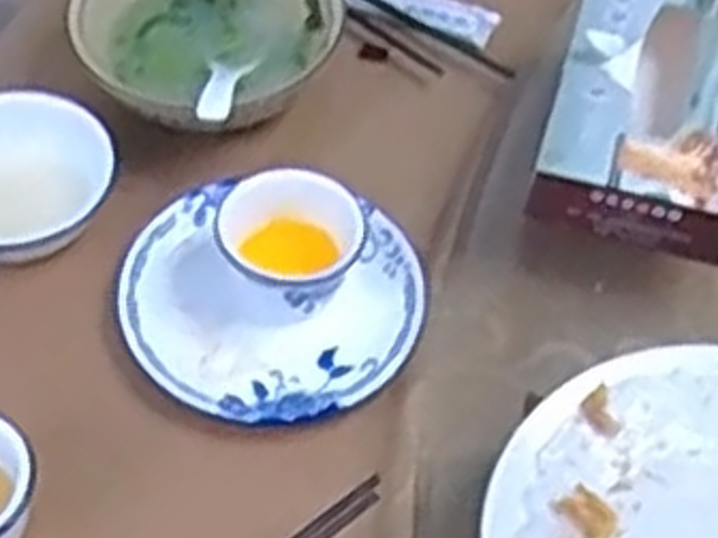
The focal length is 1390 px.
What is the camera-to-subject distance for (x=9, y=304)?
2.412ft

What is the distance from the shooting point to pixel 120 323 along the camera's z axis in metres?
0.73

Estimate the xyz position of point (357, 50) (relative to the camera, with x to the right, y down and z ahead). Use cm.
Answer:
(-0.1, -13.8, 88.1)

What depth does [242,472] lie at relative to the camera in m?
0.69

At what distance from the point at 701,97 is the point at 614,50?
0.05 m

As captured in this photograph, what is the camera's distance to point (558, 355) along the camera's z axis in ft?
2.38

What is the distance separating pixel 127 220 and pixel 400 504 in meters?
0.23

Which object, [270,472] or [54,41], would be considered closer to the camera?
[270,472]

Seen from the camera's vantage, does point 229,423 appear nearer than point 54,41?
Yes

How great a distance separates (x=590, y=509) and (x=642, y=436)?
5.0cm

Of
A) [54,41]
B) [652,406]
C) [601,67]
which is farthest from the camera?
[54,41]

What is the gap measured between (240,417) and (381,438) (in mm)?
72

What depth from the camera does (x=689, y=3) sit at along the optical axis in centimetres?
79.1

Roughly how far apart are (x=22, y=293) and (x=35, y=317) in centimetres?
1.8

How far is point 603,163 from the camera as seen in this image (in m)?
0.72

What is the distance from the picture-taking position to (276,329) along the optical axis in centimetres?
73.8

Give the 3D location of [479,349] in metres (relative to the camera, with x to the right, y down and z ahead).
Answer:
(0.062, 0.042, 0.730)

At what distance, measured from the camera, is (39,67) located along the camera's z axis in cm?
84.1

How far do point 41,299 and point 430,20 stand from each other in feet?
1.05

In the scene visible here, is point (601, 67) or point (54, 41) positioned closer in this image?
point (601, 67)

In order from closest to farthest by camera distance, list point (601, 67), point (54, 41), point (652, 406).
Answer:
point (652, 406) < point (601, 67) < point (54, 41)

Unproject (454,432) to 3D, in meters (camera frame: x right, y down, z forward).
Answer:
(0.047, 0.081, 0.697)

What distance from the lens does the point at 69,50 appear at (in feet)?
2.75
